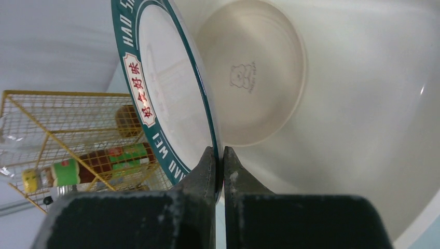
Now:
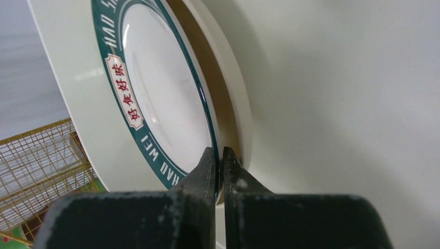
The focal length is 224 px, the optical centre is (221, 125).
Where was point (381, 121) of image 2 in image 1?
[355, 89]
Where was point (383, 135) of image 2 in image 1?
[356, 97]
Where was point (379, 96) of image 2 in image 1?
[355, 76]
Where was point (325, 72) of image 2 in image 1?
[330, 65]
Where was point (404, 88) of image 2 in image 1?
[366, 72]
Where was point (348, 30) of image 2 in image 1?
[343, 45]
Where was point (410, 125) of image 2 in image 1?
[368, 90]
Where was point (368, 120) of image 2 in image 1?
[349, 89]
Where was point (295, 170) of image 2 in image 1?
[305, 126]
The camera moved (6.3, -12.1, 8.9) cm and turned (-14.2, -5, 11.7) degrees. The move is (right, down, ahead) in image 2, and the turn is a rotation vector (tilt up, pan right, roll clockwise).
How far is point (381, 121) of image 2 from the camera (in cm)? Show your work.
In image 1: (355, 89)
Lens distortion: small
Corrected for the turn = (355, 89) rotated by (14.2, 5, -11.7) degrees = (380, -10)
Parallax in y = -10 - 121 = -131 px
Pixels from centre = -10 - 125 = -135 px
Depth = (focal length * move down - pixels from centre * move ahead) / parallax = (224 * (-12.1) - (-135) * 8.9) / (-131) = (-2710.4 - (-1201.5)) / (-131) = -1508.9 / (-131) = 11.5 cm
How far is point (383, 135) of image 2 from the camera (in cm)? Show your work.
In image 1: (356, 97)
Lens distortion: small
Corrected for the turn = (356, 97) rotated by (14.2, 5, -11.7) degrees = (381, 0)
Parallax in y = 0 - 135 = -135 px
Pixels from centre = 0 - 125 = -125 px
Depth = (focal length * move down - pixels from centre * move ahead) / parallax = (224 * (-12.1) - (-125) * 8.9) / (-135) = (-2710.4 - (-1112.5)) / (-135) = -1597.9 / (-135) = 11.8 cm
